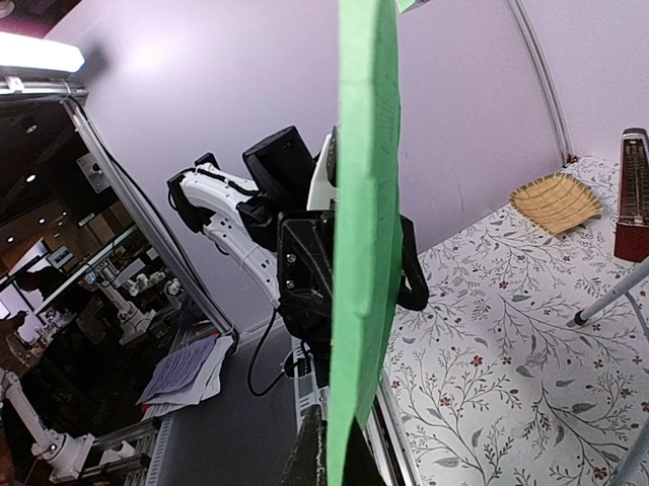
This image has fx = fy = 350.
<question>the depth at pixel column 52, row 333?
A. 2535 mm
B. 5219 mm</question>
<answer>A</answer>
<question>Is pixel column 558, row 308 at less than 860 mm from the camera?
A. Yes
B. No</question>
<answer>A</answer>
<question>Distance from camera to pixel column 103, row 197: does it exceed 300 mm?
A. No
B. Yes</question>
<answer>B</answer>
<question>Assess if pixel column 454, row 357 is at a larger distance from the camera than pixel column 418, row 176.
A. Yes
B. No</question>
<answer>B</answer>
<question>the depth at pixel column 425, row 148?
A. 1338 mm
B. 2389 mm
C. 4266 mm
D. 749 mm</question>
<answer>D</answer>
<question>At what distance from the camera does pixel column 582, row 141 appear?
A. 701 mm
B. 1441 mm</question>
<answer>A</answer>
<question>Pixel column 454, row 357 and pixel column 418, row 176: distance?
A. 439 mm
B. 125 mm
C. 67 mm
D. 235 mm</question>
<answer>A</answer>
